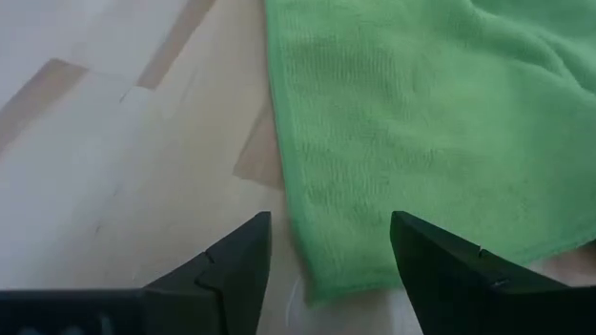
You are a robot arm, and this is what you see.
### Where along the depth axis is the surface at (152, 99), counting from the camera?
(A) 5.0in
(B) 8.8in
(A)

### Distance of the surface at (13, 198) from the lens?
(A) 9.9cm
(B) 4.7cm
(A)

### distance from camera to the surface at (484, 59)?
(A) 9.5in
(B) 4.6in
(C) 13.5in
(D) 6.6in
(D)

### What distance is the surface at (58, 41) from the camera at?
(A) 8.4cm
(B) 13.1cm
(B)

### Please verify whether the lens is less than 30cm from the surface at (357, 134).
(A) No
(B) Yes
(B)

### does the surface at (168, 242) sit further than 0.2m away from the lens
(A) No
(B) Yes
(A)

